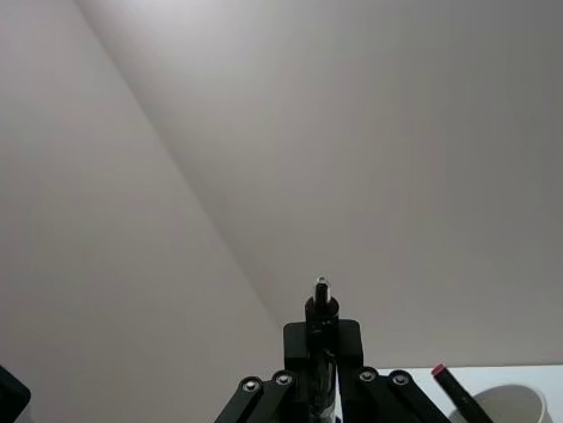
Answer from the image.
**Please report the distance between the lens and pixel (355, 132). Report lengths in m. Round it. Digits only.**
0.58

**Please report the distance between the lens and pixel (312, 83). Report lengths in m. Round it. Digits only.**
0.58

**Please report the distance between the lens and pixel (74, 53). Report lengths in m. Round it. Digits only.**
0.84

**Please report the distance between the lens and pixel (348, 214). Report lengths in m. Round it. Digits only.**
0.66

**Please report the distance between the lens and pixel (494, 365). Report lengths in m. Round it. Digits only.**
0.61

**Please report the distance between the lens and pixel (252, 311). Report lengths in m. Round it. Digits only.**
0.95

